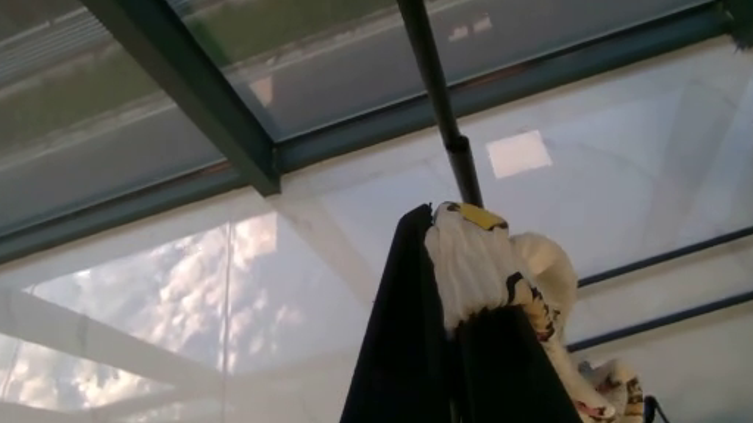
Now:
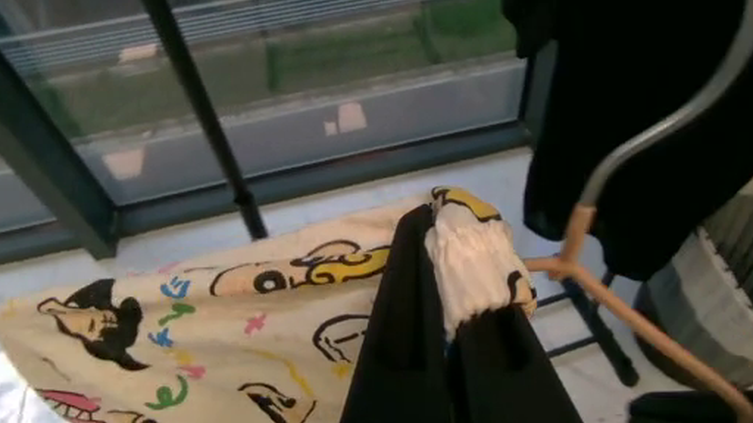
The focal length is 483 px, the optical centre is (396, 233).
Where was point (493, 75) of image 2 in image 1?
out of view
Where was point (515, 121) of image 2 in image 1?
[710, 3]
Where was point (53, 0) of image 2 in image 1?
out of view
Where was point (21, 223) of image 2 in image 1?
[196, 166]
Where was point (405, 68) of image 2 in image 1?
out of view
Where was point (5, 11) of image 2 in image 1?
out of view
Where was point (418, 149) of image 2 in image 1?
[586, 52]
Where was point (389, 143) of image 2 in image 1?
[550, 48]
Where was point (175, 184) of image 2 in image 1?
[327, 116]
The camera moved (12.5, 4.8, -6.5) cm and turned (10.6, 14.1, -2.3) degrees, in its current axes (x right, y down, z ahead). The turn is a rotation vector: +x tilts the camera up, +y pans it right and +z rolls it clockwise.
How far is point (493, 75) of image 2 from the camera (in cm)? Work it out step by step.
In image 1: out of view, so can't triangulate
Depth by eye: about 154.7 cm
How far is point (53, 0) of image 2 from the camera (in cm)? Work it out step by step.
In image 1: out of view, so can't triangulate
Depth by eye: about 105.6 cm
